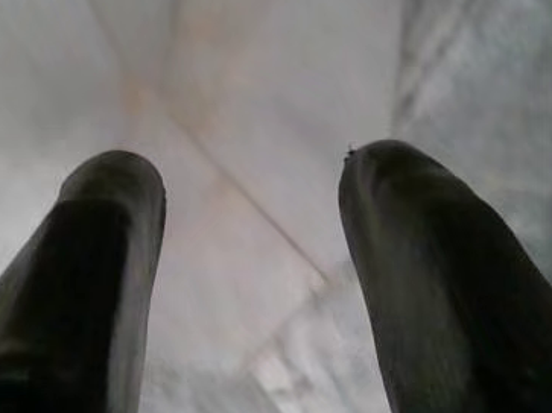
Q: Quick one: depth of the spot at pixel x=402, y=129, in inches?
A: 27.7in
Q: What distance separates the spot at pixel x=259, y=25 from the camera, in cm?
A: 67.2cm
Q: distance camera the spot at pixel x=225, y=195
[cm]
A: 66.2cm
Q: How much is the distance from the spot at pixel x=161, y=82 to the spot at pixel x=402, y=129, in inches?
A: 10.7in
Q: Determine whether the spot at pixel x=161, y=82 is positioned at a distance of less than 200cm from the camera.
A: Yes
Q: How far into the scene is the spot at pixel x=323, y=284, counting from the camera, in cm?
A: 69.2cm
